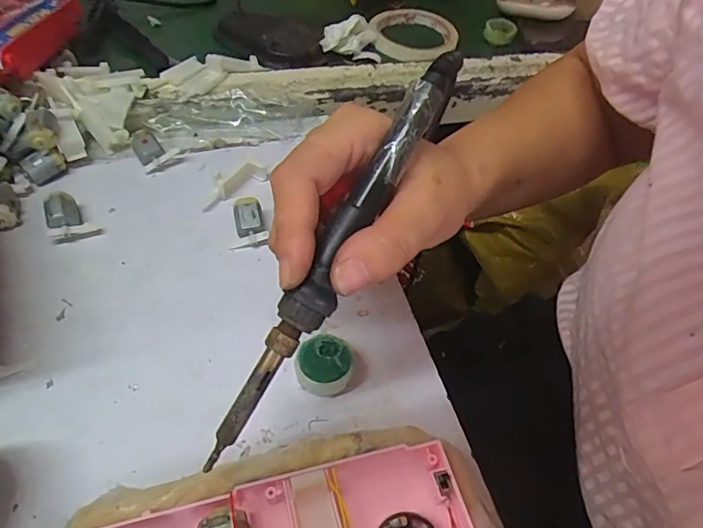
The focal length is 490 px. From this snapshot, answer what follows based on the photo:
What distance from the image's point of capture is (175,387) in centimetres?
27.3

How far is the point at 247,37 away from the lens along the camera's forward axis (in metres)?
0.479

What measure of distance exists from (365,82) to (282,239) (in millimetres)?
311

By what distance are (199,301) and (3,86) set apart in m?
0.232

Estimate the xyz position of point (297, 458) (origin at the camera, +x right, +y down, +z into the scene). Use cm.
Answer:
(-2.4, 8.7, 22.0)

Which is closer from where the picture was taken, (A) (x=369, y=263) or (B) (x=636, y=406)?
(A) (x=369, y=263)

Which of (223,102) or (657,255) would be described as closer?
(657,255)

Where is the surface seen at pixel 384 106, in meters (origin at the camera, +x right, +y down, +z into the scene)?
(0.030, -0.147, 0.458)

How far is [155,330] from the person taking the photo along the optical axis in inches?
11.41

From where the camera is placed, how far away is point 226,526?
19.3 centimetres

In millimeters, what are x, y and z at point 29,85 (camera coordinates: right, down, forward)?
(-245, -136, 363)

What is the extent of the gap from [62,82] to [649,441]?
43.2 centimetres

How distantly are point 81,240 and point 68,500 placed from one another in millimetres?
164

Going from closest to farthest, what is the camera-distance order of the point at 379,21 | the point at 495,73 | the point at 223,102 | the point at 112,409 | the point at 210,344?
the point at 112,409
the point at 210,344
the point at 223,102
the point at 495,73
the point at 379,21

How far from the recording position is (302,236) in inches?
7.30

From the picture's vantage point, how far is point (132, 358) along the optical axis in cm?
27.9

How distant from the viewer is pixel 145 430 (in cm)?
25.7

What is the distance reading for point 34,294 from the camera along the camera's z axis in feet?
0.975

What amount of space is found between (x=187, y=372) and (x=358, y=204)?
152 millimetres

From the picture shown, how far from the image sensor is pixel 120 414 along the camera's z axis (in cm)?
26.0

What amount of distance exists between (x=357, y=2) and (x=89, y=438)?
19.89 inches

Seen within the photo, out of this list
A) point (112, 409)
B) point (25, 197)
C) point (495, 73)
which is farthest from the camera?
point (495, 73)
